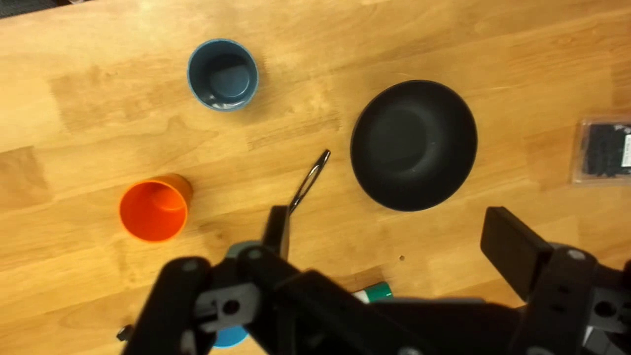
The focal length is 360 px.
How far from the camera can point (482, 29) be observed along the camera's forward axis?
0.508 meters

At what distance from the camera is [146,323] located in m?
0.086

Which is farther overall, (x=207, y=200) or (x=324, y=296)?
(x=207, y=200)

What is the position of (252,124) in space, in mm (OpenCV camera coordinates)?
(-88, -76, 497)

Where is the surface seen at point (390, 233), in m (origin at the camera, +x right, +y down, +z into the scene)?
(0.115, 0.085, 0.564)

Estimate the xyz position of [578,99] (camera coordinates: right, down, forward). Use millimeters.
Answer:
(398, -121, 551)

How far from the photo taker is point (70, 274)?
0.513 metres

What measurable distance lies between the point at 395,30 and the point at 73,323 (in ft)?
2.040

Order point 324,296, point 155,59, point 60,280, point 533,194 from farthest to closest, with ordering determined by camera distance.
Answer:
point 533,194 > point 60,280 > point 155,59 > point 324,296

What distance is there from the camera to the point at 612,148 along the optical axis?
575 mm

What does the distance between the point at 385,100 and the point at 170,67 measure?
11.07 inches

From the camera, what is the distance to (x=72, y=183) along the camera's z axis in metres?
0.484

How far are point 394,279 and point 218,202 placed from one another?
0.993 ft

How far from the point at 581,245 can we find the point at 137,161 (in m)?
0.716

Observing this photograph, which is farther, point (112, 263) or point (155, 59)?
point (112, 263)

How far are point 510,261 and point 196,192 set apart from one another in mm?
444

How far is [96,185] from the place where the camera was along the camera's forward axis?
1.604 ft

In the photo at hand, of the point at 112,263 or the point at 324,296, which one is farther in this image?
the point at 112,263

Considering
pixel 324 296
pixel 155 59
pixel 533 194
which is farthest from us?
pixel 533 194

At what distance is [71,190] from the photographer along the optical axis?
0.486m

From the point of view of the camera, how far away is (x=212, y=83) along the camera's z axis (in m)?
0.472

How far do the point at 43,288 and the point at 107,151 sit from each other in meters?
0.224

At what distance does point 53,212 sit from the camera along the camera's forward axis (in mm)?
490
